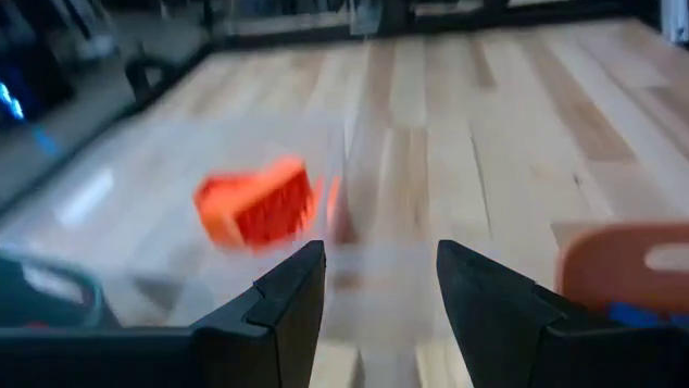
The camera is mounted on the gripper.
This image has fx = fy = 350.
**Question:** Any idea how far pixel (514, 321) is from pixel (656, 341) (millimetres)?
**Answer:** 28 mm

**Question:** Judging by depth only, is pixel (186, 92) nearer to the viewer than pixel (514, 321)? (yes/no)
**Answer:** no

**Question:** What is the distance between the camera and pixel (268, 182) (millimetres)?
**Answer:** 242 mm

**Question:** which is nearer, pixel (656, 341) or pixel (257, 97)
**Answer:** pixel (656, 341)

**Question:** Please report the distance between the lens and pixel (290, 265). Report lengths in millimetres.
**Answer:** 85 mm

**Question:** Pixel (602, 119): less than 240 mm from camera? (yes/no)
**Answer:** no

